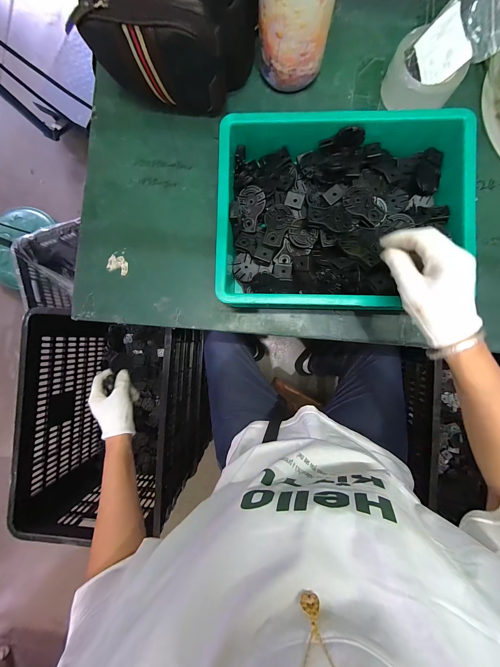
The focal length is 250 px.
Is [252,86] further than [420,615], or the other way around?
[252,86]

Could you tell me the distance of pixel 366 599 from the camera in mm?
185

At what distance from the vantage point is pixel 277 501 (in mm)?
259

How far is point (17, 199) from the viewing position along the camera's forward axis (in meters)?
1.180

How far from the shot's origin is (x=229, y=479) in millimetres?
398

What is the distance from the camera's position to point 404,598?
0.587 ft

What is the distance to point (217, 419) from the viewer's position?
592 mm

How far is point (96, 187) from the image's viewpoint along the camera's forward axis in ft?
1.423

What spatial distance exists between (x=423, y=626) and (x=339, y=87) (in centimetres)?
66.7

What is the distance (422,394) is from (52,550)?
7.694ft

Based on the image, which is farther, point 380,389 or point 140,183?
point 380,389

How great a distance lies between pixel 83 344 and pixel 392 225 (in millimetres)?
853

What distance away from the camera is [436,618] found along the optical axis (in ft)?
0.554

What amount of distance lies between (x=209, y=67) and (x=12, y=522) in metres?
0.956

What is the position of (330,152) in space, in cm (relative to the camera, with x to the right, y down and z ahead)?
(11.9, -26.9, 36.9)

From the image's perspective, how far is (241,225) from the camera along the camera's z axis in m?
0.387

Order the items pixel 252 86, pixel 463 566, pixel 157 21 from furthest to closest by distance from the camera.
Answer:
pixel 252 86 > pixel 157 21 > pixel 463 566

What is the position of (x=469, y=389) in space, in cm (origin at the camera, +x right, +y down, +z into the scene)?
(23.6, 6.0, 26.8)

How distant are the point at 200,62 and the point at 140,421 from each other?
870mm

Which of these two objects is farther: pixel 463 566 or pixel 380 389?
pixel 380 389

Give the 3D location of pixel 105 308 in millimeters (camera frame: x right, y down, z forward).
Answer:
(-250, -43, 428)

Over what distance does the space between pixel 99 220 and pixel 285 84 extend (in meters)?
0.381

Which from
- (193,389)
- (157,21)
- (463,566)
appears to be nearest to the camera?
(463,566)
